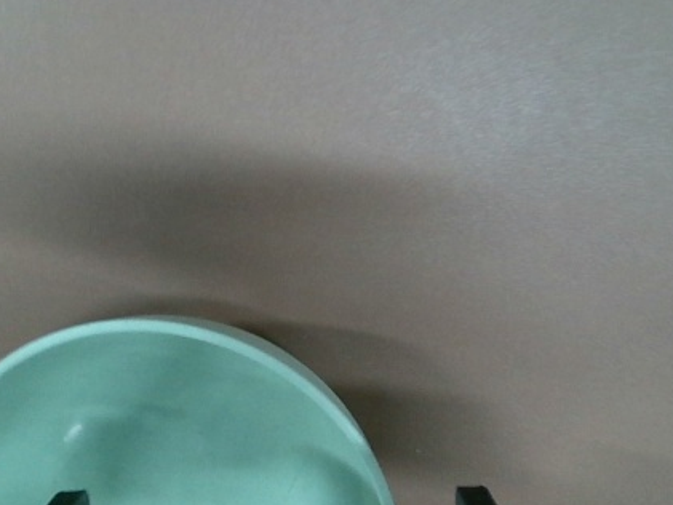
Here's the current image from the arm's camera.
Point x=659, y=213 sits 7.7 inches from the camera.
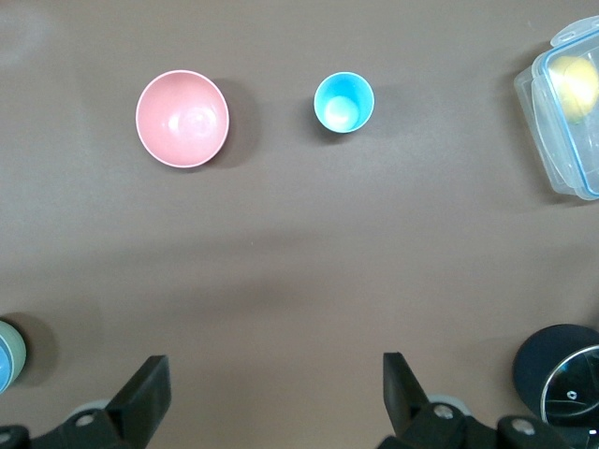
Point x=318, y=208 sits 22.0 inches from the camera.
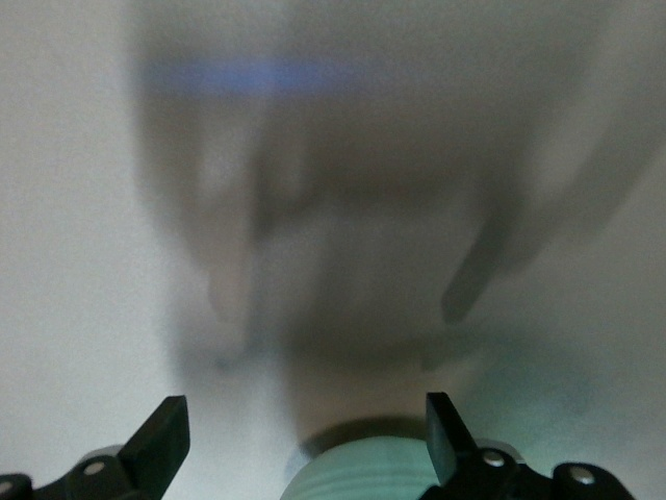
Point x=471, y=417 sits 8.2 inches from the camera.
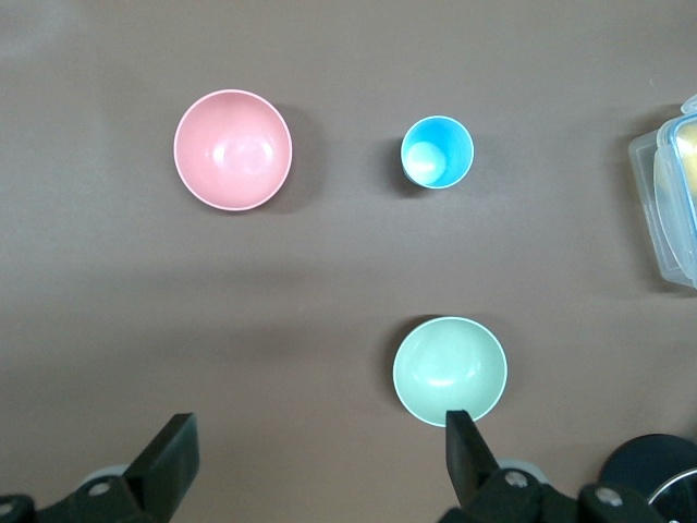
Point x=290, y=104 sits 20.3 inches from the camera.
